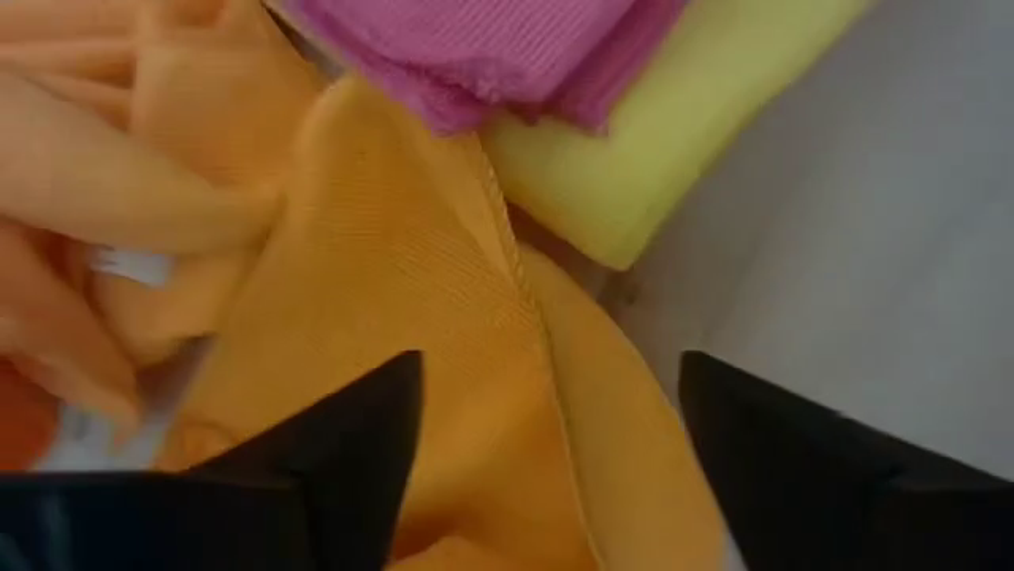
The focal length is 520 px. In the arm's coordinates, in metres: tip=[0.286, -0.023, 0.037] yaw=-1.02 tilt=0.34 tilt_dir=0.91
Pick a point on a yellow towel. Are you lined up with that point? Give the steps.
Yellow towel: pixel (599, 187)
Where the gripper would land: (561, 367)
Gap right in the image ≈ 0.010 m
Gap up in the image ≈ 0.042 m
Image right, in the arm's axes = (cos(yaw), sin(yaw)) = (cos(-1.02), sin(-1.02)) = (0.523, -0.852)
Image up, in the arm's axes = (-sin(yaw), cos(yaw)) = (0.852, 0.523)
Move = gap right · image right + gap up · image up = 0.010 · (0.523, -0.852) + 0.042 · (0.852, 0.523) = (0.041, 0.013) m
Goal = tip + move = (0.286, -0.023) + (0.041, 0.013) = (0.327, -0.010) m
Length of the move = √(0.041² + 0.013²) = 0.043 m
Lined up (within 0.02 m)? 0.043 ≥ 0.02, so no
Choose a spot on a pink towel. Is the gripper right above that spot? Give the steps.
Pink towel: pixel (541, 56)
Where the gripper would land: (561, 367)
Gap right in the image ≈ -0.003 m
Gap up in the image ≈ 0.070 m
Image right, in the arm's axes = (cos(yaw), sin(yaw)) = (cos(-1.02), sin(-1.02)) = (0.523, -0.852)
Image up, in the arm's axes = (-sin(yaw), cos(yaw)) = (0.852, 0.523)
Move = gap right · image right + gap up · image up = -0.003 · (0.523, -0.852) + 0.070 · (0.852, 0.523) = (0.058, 0.039) m
Goal = tip + move = (0.286, -0.023) + (0.058, 0.039) = (0.344, 0.016) m
Length of the move = √(0.058² + 0.039²) = 0.070 m
Lined up (within 0.02 m)? 0.070 ≥ 0.02, so no
